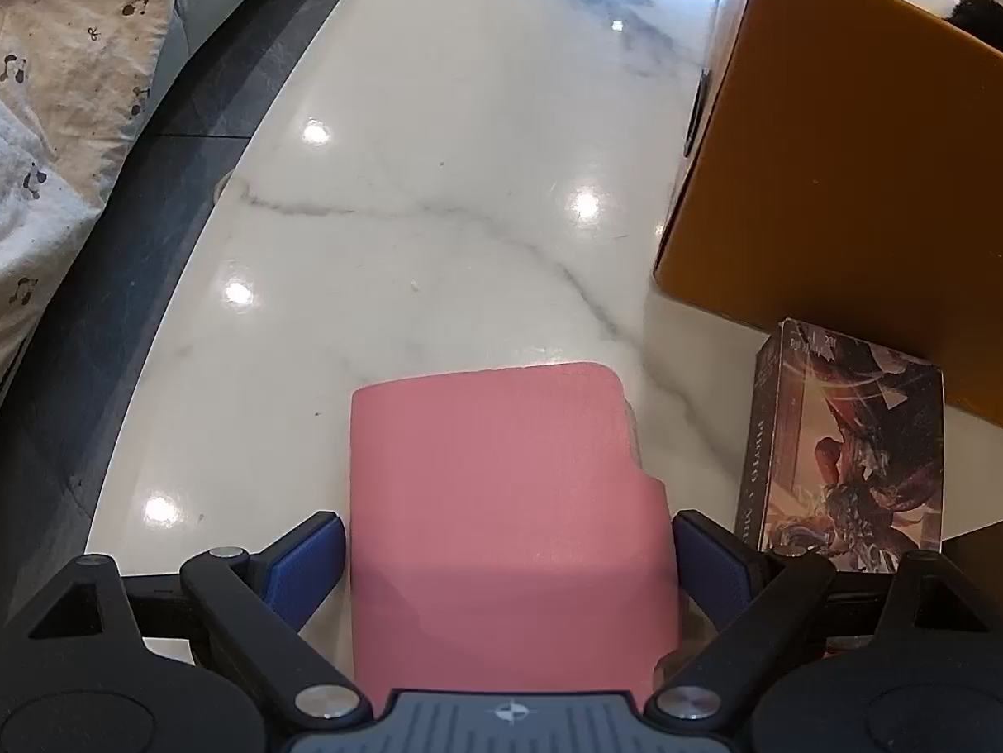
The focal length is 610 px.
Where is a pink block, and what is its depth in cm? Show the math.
Location: (512, 558)
Opposite edges: (351, 537), (670, 533)
Span in the image = √((670 − 351)² + (537 − 533)²) = 319 px
Actual span ≈ 7.2 cm
Depth = focal length × actual span / span in the image = 610 × 7.2 / 319 = 13.8 cm
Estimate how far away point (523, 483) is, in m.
0.132
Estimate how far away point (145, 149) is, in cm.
69.7
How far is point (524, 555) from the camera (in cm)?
12.6
